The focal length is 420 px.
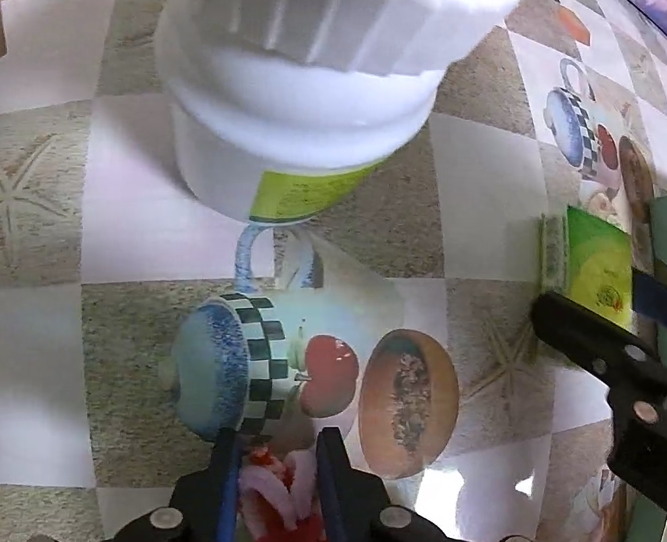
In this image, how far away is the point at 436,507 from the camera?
0.456ft

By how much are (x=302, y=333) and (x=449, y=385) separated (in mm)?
59

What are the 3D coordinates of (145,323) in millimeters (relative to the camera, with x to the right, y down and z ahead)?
(-58, 15, 117)

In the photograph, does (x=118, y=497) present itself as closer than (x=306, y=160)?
No

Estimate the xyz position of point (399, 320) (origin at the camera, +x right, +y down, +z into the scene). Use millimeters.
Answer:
(23, 17, 142)

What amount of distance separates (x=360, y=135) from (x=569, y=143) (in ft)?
0.55

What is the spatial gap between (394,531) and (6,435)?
0.12 meters

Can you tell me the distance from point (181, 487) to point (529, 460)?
5.77 inches

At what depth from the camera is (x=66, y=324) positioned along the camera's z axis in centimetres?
10.9

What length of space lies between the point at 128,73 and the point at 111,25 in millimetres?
28

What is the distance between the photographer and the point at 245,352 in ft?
0.41

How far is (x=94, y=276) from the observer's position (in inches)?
4.48

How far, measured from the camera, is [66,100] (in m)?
0.12

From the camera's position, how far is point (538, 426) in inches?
6.18

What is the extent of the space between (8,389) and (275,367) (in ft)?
0.30

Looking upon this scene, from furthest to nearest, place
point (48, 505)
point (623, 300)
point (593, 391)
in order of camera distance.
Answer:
point (593, 391), point (623, 300), point (48, 505)

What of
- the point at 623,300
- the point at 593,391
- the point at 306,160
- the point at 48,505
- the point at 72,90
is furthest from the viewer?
the point at 593,391

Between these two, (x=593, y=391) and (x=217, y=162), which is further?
(x=593, y=391)

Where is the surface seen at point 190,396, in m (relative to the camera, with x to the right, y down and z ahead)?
(-0.044, 0.038, 0.118)

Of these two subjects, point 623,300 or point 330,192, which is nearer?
point 330,192

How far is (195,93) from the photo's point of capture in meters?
0.06

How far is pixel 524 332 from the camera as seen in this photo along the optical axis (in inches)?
6.22

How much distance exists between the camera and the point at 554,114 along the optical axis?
18.1 centimetres
